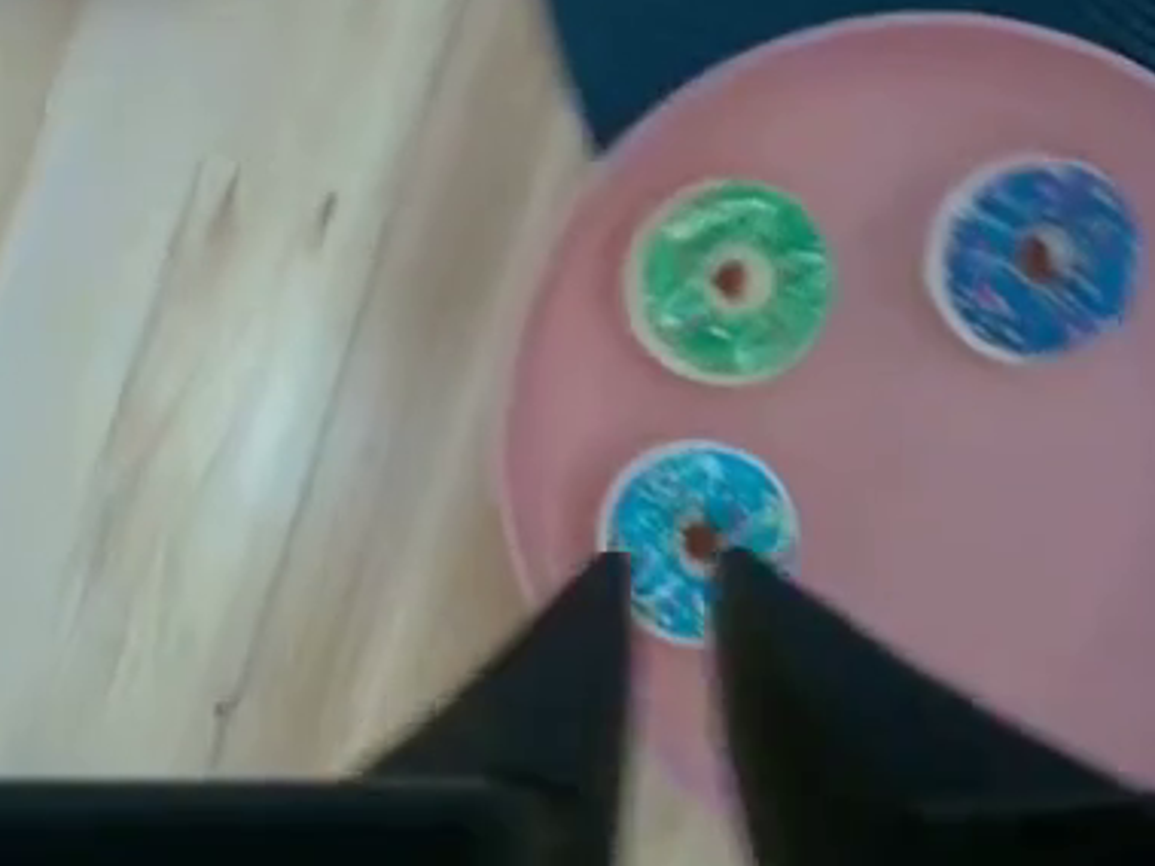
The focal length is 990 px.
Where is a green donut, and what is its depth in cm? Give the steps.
Location: (726, 275)
Edges: (626, 282), (833, 282)
Apparent size = 833 - 626 = 207 px
Physical size: about 4.9 cm
Depth = focal length * physical size / apparent size = 990 * 4.9 / 207 = 23.4 cm
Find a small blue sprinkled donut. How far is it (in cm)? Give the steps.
Location: (1031, 239)
Edges: (936, 304), (1129, 207)
Apparent size = sqrt((1129 - 936)^2 + (304 - 207)^2) = 216 px
Physical size: about 4.9 cm
Depth = focal length * physical size / apparent size = 990 * 4.9 / 216 = 22.5 cm
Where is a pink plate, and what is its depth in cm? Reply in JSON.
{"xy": [1080, 519], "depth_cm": 24.7}
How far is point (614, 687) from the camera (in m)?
0.073
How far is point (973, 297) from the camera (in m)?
0.235
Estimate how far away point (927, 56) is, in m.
0.230
